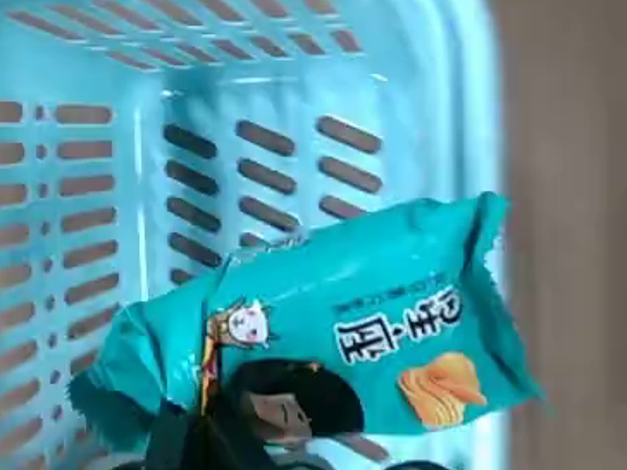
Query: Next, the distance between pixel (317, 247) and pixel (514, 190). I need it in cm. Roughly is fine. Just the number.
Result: 24
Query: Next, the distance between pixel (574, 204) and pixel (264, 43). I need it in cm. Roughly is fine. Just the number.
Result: 18
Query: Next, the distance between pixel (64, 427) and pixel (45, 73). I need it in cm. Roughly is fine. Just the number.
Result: 18
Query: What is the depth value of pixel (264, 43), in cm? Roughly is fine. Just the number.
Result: 31
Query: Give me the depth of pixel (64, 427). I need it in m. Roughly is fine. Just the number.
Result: 0.35
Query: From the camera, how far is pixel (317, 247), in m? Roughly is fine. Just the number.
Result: 0.14
